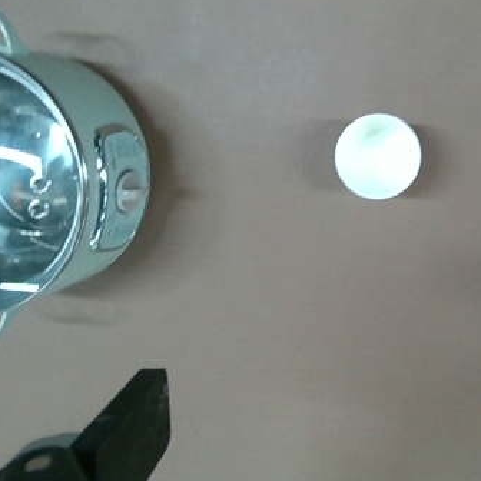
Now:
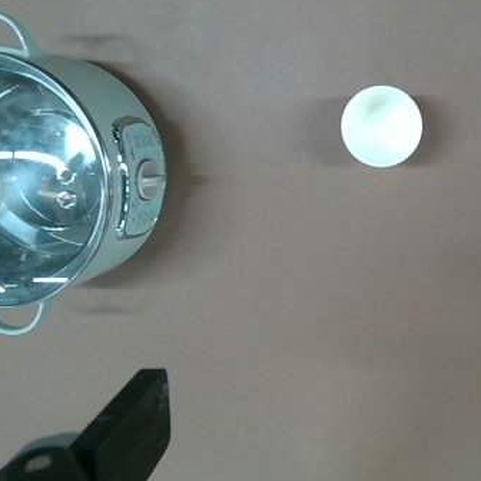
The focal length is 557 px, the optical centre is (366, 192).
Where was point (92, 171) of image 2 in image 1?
[73, 174]
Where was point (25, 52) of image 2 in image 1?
[7, 48]
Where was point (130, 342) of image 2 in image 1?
[99, 356]
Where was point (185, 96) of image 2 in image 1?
[176, 105]
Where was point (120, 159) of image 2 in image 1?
[100, 167]
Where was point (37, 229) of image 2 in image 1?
[10, 232]
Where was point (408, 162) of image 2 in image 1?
[404, 194]
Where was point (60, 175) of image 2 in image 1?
[34, 183]
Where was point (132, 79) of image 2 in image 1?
[123, 83]
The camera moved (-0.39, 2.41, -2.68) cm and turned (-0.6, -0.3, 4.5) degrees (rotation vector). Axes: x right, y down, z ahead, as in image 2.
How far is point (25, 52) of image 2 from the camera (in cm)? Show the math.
In image 1: (7, 48)
Lens distortion: too large to triangulate
Estimated depth: about 51.3 cm
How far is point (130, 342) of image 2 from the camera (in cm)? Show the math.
In image 1: (99, 356)
Lens distortion: small
Without the rotation = (99, 356) rotated by (0.6, 0.3, -4.5) degrees = (117, 369)
Disparity in y = 369 - 342 = 27 px
Pixels from centre = 369 - 192 = 177 px
Depth = (focal length * move down - pixels from centre * move ahead) / disparity = (557 * 2.41 - 177 * (-2.68)) / 27 = (1342.37 - (-474.36)) / 27 = 1816.73 / 27 = 67.3 cm
